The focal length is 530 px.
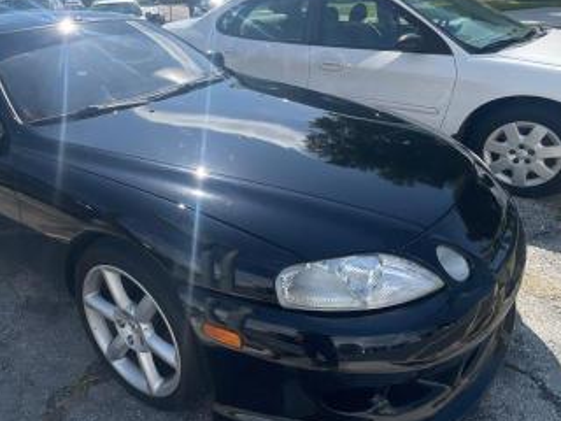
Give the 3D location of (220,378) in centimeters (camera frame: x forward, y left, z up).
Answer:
(184, 22, -57)

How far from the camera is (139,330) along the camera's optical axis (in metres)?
2.07

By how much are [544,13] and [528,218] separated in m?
19.1

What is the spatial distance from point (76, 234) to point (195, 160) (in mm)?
573

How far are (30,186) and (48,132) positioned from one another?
0.86 ft

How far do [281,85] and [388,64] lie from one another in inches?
46.8

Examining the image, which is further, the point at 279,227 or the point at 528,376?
the point at 528,376

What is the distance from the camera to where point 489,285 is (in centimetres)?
192

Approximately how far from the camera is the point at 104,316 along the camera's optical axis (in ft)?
7.19

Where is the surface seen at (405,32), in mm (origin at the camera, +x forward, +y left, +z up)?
(3999, -915, 1336)

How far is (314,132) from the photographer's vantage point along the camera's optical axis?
2.46 meters

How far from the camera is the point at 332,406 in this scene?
175 centimetres

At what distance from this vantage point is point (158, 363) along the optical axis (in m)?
2.16

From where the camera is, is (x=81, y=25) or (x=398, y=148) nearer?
(x=398, y=148)

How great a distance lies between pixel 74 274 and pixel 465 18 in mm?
3521

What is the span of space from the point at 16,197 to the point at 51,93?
56 cm

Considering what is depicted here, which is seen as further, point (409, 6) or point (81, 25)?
point (409, 6)

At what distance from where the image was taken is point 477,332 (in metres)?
1.88

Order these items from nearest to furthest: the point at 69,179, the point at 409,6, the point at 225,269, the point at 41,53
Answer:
the point at 225,269
the point at 69,179
the point at 41,53
the point at 409,6

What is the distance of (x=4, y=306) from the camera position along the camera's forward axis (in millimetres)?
2762

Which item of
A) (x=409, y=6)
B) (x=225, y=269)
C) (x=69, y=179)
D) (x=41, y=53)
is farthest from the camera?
(x=409, y=6)

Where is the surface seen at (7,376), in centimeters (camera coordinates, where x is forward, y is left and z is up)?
(231, 124, -75)

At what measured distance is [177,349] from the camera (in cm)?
193
